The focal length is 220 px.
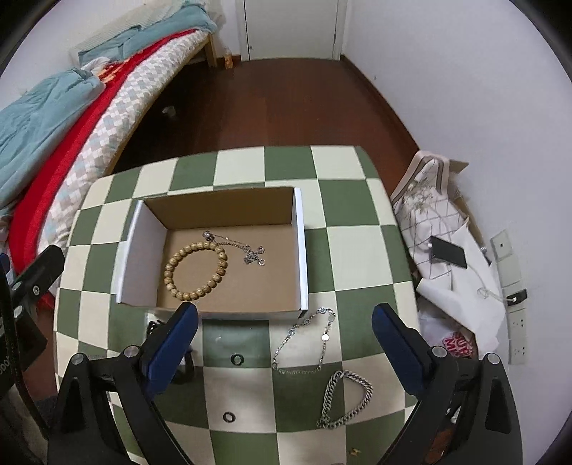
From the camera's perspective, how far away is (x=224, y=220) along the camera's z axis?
26.4 centimetres

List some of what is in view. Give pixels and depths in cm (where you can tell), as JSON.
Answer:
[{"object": "cardboard box", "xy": [302, 258], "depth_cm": 18.4}, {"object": "heavy curb-link bracelet", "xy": [345, 399]}, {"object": "wooden bead bracelet", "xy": [195, 271]}, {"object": "thin silver pendant chain", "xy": [247, 250]}, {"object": "fine silver disc chain", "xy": [309, 340]}]

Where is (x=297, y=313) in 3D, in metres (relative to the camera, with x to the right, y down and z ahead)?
(0.011, 0.059, 0.179)

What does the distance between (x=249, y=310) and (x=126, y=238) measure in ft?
0.722

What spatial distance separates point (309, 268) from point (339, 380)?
13.5 cm

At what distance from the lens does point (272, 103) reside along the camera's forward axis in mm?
1145

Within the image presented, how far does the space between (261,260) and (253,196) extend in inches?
3.03

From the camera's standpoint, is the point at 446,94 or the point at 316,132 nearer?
the point at 446,94

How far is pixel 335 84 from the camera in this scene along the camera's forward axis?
4.266 ft

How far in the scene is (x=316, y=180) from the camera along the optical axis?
311 millimetres

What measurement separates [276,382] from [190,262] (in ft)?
0.571

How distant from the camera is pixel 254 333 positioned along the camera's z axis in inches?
8.86

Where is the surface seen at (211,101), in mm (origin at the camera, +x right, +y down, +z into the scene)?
(-487, -938, 1186)

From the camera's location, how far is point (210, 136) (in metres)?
1.016

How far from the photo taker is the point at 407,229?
0.590m

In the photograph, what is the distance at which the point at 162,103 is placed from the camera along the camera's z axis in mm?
1227

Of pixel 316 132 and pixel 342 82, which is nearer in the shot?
pixel 316 132

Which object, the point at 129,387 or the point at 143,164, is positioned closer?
the point at 129,387
